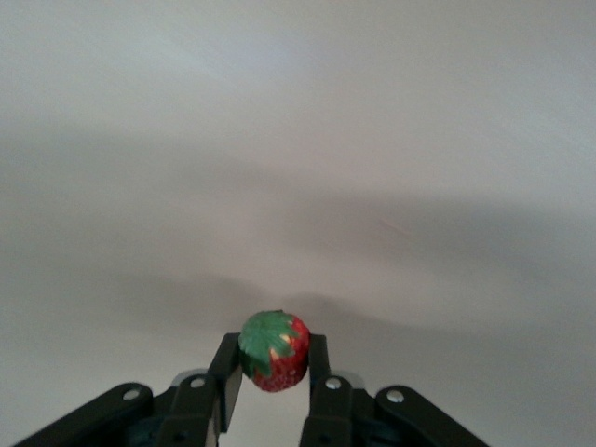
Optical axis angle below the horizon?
75°
